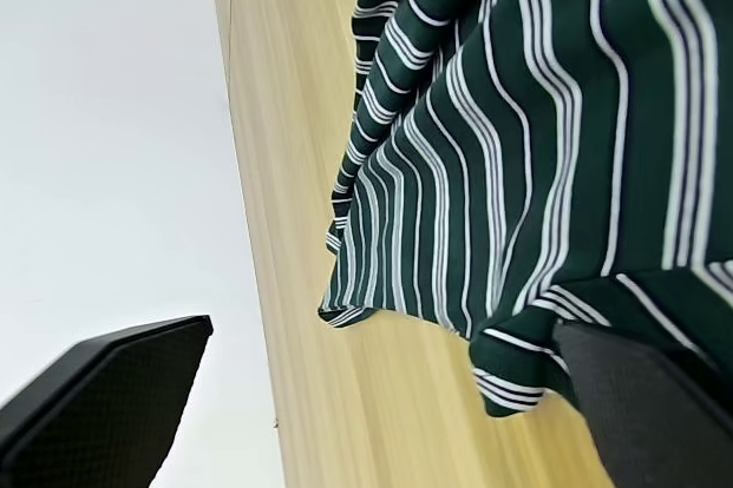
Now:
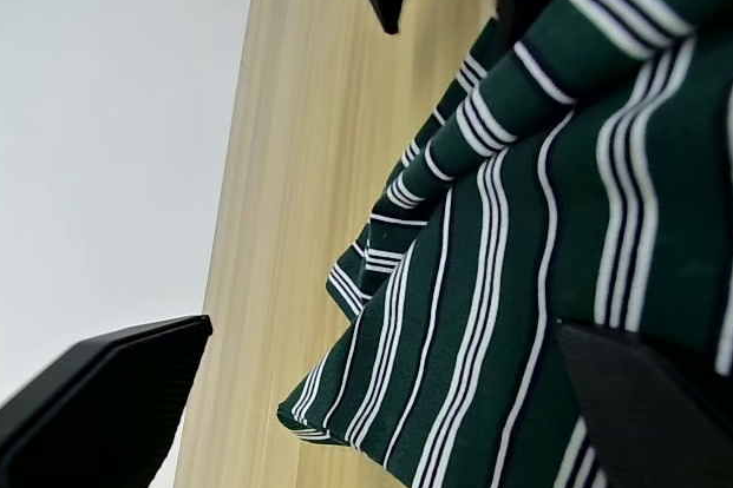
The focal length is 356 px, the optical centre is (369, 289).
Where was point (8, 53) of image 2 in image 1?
[74, 212]
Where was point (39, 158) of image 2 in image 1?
[118, 279]
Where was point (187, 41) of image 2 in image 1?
[195, 160]
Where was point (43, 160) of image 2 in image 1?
[121, 280]
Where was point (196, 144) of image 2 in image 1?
[224, 232]
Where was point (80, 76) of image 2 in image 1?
[129, 211]
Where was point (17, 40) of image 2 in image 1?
[77, 201]
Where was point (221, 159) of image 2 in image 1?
[245, 237]
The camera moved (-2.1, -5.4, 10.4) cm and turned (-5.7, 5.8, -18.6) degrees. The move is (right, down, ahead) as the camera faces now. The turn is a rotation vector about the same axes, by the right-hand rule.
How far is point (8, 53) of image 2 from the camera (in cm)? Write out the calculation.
Match in image 1: (74, 212)
Lens distortion: too large to triangulate
Estimated depth: about 50.3 cm
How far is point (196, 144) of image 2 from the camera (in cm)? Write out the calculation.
Match in image 1: (224, 232)
Lens distortion: small
Corrected for the turn = (224, 232) rotated by (5.7, -5.8, 18.6) degrees = (210, 139)
Shift in x = 210 - 196 = 14 px
Pixels from centre = 210 - 369 = -159 px
Depth = (focal length * move right - pixels from centre * move ahead) / shift = (356 * (-2.1) - (-159) * 10.4) / 14 = (-747.6 - (-1653.6)) / 14 = 906 / 14 = 64.7 cm
